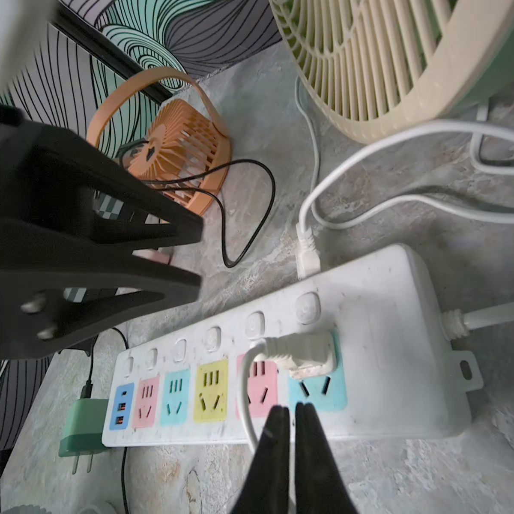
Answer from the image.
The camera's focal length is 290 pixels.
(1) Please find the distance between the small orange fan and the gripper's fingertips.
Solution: Roughly 283 mm
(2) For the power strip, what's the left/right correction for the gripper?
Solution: Right: 45 mm
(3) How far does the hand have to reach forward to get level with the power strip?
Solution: Roughly 21 mm
